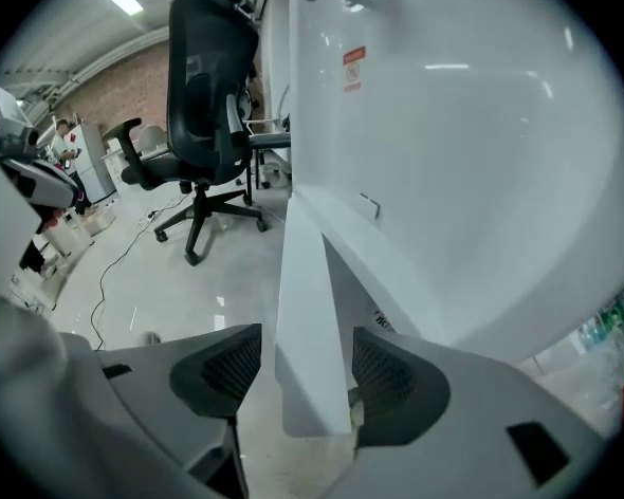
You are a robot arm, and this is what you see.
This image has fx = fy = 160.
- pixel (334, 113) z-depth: 142 mm
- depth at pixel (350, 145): 140 mm
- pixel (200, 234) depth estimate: 779 mm
